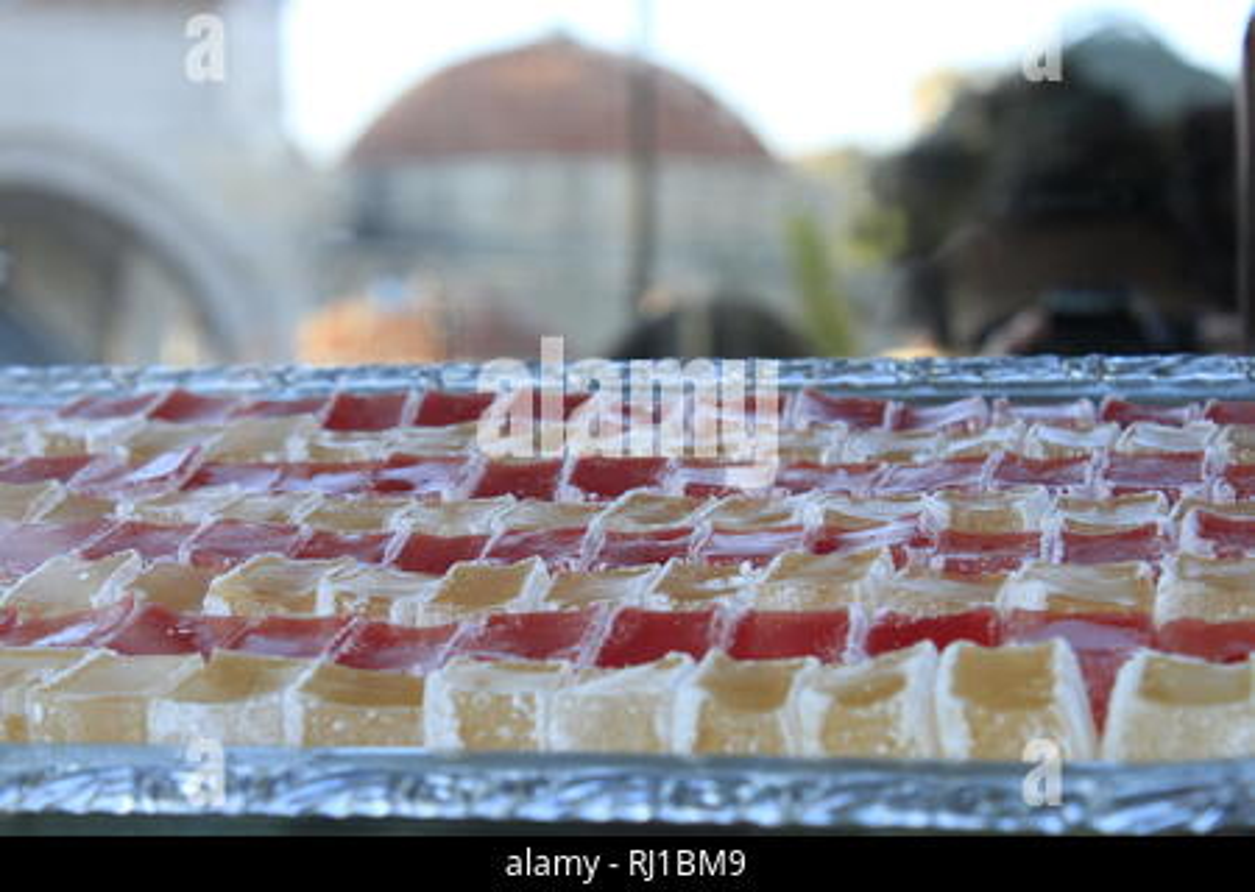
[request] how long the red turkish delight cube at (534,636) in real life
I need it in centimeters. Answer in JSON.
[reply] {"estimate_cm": 2.6}
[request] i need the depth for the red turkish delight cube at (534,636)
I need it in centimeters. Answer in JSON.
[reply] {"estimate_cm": 51.5}
